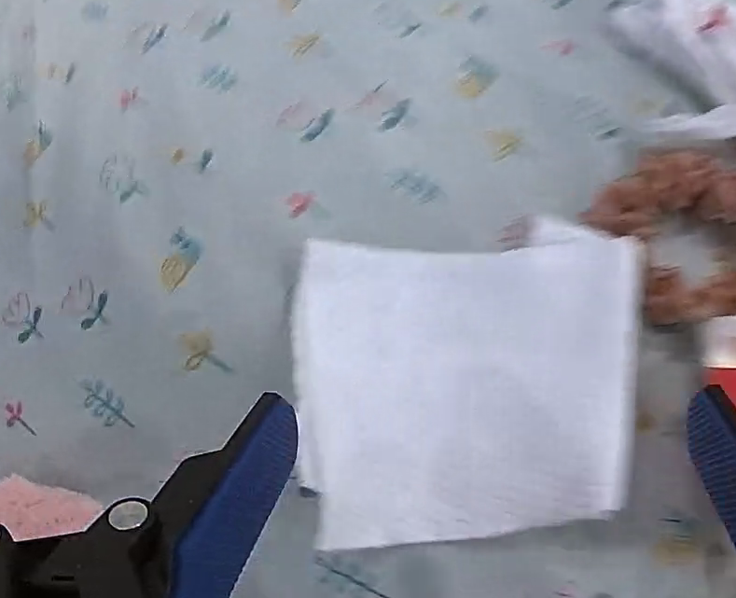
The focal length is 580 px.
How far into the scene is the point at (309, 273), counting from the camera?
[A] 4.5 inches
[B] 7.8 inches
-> B
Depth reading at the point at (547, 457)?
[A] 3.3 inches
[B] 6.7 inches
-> B
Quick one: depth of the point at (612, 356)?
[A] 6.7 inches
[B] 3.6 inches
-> A
